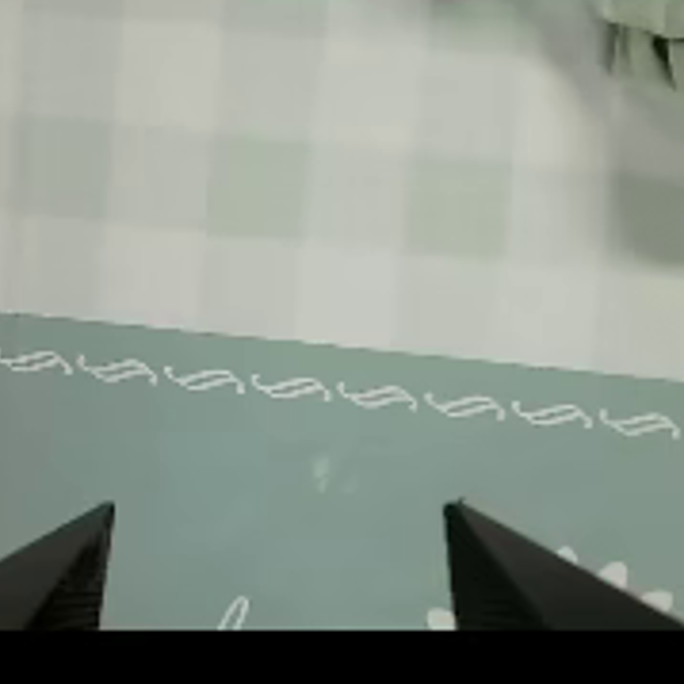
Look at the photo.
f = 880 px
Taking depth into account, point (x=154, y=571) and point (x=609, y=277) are 23cm apart.
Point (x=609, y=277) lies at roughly 38cm from the camera.
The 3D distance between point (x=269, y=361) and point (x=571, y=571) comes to 22cm.
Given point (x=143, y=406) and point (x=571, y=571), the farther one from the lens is point (x=143, y=406).
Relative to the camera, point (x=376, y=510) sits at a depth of 38cm.
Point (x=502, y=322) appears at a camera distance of 37cm.
